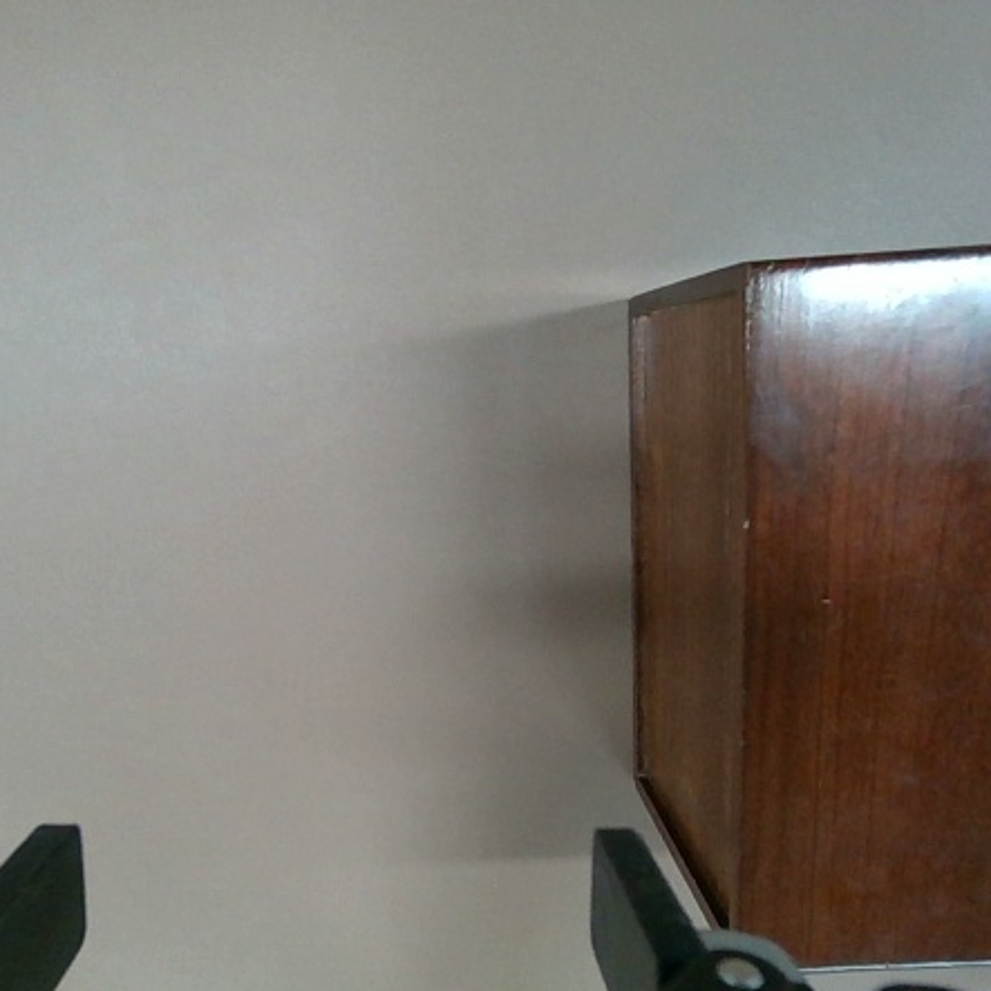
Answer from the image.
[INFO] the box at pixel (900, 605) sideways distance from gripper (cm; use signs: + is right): 24.3
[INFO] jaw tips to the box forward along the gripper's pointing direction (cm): 23.3
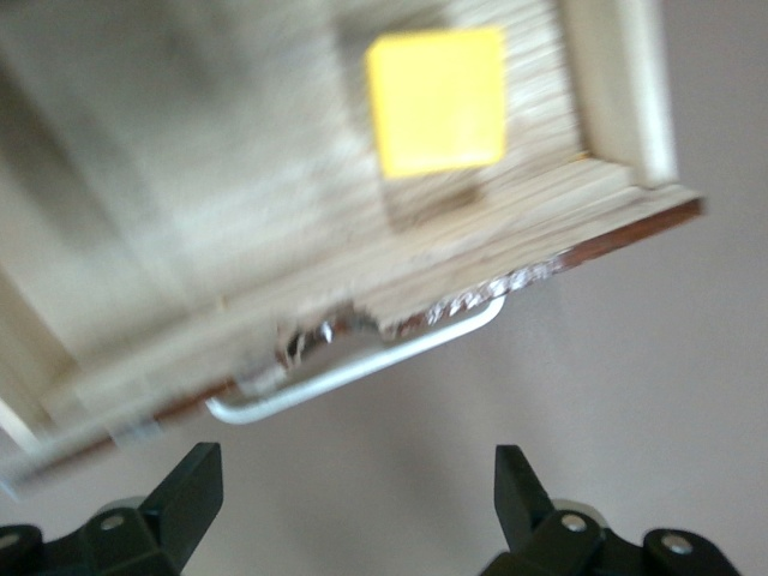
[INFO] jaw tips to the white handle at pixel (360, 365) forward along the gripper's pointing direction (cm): 8.8
